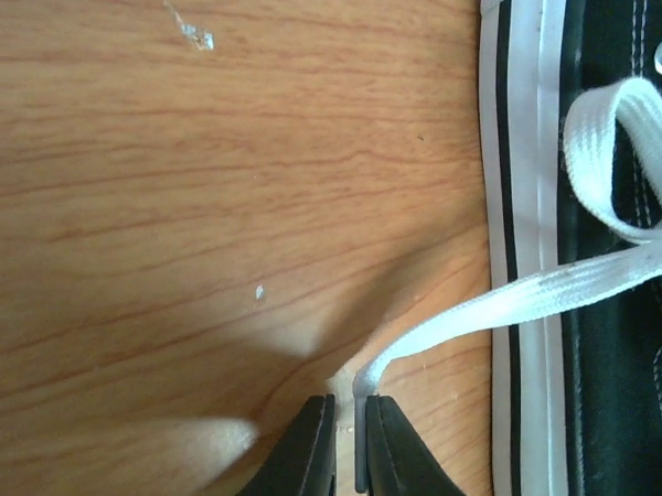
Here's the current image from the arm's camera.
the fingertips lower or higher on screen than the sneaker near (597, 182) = Lower
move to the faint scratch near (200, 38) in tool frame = Left: 1.1 inches, then up: 3.0 inches, then forward: 0.7 inches
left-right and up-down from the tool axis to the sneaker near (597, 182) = Right: 2.3 inches, then up: 1.8 inches
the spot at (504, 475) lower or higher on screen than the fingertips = Lower
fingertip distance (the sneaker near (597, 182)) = 3.1 inches
